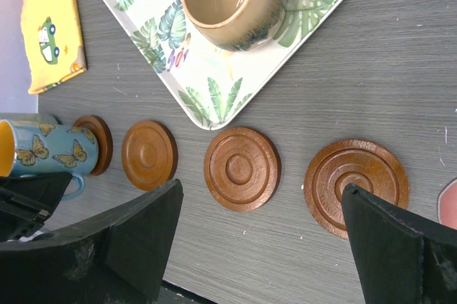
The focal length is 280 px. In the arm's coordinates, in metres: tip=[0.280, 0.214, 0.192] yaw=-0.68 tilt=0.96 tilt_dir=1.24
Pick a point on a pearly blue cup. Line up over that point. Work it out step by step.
Pearly blue cup: pixel (44, 148)
Spot straight below the gripper: (330, 172)
Offset right in the image ≈ -0.389 m
Offset up in the image ≈ 0.030 m
Image right, in the arm's axes = (cos(yaw), sin(yaw)) = (cos(-0.68), sin(-0.68)) = (0.778, -0.629)
Image up, in the arm's axes = (-sin(yaw), cos(yaw)) = (0.629, 0.778)
Move = offset right × image right + offset up × image up = -0.389 × (0.778, -0.629) + 0.030 × (0.629, 0.778) = (-0.284, 0.268) m
Target = tip + move = (0.280, 0.214) + (-0.284, 0.268) = (-0.004, 0.482) m
Length of the move = √((-0.284)² + 0.268²) = 0.390 m
Already lined up (within 0.02 m)? 0.390 ≥ 0.02, so no
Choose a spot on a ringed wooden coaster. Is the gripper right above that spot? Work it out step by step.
Ringed wooden coaster: pixel (353, 161)
Spot straight below the gripper: (330, 172)
Offset right in the image ≈ 0.026 m
Offset up in the image ≈ 0.013 m
Image right, in the arm's axes = (cos(yaw), sin(yaw)) = (cos(-0.68), sin(-0.68)) = (0.778, -0.629)
Image up, in the arm's axes = (-sin(yaw), cos(yaw)) = (0.629, 0.778)
Move = offset right × image right + offset up × image up = 0.026 × (0.778, -0.629) + 0.013 × (0.629, 0.778) = (0.028, -0.006) m
Target = tip + move = (0.280, 0.214) + (0.028, -0.006) = (0.308, 0.208) m
Length of the move = √(0.028² + (-0.006)²) = 0.029 m
Lined up (within 0.02 m)? 0.029 ≥ 0.02, so no
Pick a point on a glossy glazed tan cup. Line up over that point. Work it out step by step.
Glossy glazed tan cup: pixel (238, 23)
Spot straight below the gripper: (330, 172)
Offset right in the image ≈ -0.065 m
Offset up in the image ≈ 0.143 m
Image right, in the arm's axes = (cos(yaw), sin(yaw)) = (cos(-0.68), sin(-0.68)) = (0.778, -0.629)
Image up, in the arm's axes = (-sin(yaw), cos(yaw)) = (0.629, 0.778)
Move = offset right × image right + offset up × image up = -0.065 × (0.778, -0.629) + 0.143 × (0.629, 0.778) = (0.039, 0.152) m
Target = tip + move = (0.280, 0.214) + (0.039, 0.152) = (0.319, 0.366) m
Length of the move = √(0.039² + 0.152²) = 0.157 m
Already lined up (within 0.02 m)? 0.157 ≥ 0.02, so no
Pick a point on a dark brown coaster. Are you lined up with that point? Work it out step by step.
Dark brown coaster: pixel (148, 147)
Spot straight below the gripper: (330, 172)
Offset right in the image ≈ -0.279 m
Offset up in the image ≈ 0.034 m
Image right, in the arm's axes = (cos(yaw), sin(yaw)) = (cos(-0.68), sin(-0.68)) = (0.778, -0.629)
Image up, in the arm's axes = (-sin(yaw), cos(yaw)) = (0.629, 0.778)
Move = offset right × image right + offset up × image up = -0.279 × (0.778, -0.629) + 0.034 × (0.629, 0.778) = (-0.196, 0.202) m
Target = tip + move = (0.280, 0.214) + (-0.196, 0.202) = (0.084, 0.416) m
Length of the move = √((-0.196)² + 0.202²) = 0.281 m
Lined up (within 0.02 m)? 0.281 ≥ 0.02, so no
